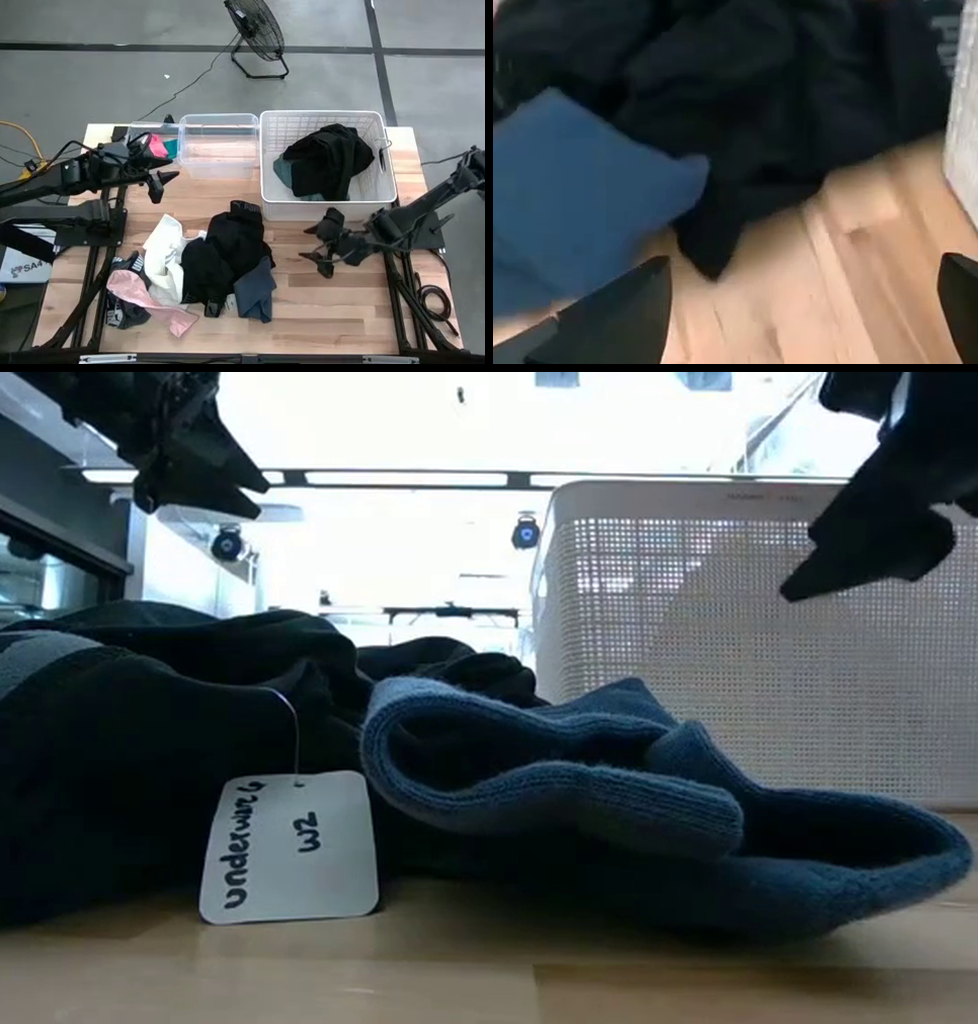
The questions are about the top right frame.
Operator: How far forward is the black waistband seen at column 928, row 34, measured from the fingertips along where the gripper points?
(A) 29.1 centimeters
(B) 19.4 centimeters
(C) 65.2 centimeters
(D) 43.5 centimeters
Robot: B
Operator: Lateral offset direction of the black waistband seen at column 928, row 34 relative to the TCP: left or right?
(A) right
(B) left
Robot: A
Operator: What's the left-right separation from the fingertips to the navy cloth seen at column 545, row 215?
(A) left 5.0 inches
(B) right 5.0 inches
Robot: A
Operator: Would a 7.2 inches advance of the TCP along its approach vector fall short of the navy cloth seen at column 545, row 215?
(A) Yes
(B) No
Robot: B
